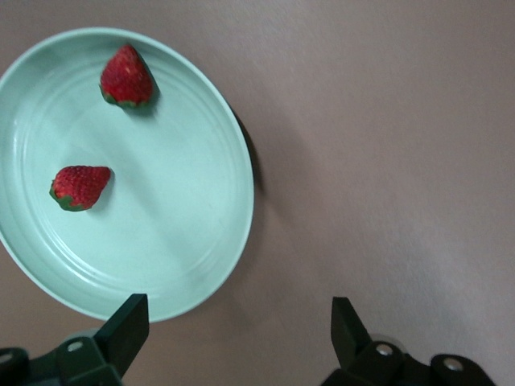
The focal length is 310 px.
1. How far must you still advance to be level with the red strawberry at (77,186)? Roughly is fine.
0.05 m
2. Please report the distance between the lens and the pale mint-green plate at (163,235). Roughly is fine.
0.23 m
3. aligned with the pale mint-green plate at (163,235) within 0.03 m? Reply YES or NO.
NO
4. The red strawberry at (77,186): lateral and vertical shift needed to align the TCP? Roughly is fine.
Left by 0.11 m / up by 0.06 m
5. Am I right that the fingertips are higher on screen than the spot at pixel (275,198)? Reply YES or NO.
NO
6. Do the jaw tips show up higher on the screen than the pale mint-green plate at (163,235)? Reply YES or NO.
NO
